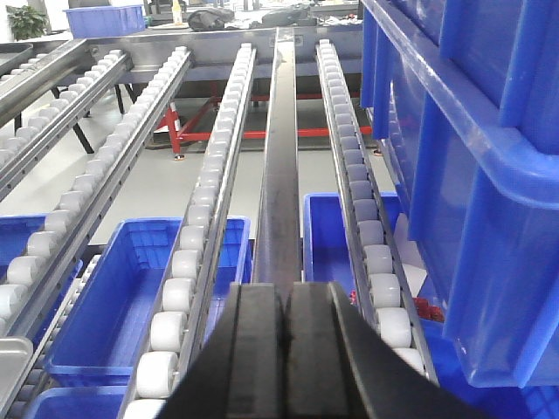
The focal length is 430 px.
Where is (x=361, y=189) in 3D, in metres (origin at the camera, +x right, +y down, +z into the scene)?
(0.085, -0.005, 0.444)

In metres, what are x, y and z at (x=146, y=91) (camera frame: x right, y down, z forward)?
(-0.237, -0.186, 0.776)

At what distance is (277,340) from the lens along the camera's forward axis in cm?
9.0

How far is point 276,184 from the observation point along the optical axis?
18.66 inches

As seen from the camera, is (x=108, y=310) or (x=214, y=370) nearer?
(x=214, y=370)

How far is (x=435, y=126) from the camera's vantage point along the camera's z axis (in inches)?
11.89

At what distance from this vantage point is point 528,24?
0.177m

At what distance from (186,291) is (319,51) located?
2.410 ft

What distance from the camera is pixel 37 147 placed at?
0.643 metres

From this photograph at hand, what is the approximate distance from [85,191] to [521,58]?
1.560ft

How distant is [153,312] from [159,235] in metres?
0.829

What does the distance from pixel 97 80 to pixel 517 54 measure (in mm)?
813

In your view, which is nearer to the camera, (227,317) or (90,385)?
(227,317)

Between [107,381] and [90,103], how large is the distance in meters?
0.499

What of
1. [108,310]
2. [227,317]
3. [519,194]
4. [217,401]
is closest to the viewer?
[217,401]

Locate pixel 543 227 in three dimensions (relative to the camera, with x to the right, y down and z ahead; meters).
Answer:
(0.119, 0.015, 0.195)

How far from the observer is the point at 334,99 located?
0.625 metres

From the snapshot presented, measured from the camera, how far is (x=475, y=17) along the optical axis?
9.35 inches

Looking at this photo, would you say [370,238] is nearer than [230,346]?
No

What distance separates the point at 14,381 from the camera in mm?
307

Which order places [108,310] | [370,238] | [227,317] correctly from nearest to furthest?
1. [227,317]
2. [370,238]
3. [108,310]

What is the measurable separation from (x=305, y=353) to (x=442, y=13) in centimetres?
27.8

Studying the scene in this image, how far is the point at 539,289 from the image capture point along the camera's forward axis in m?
0.211
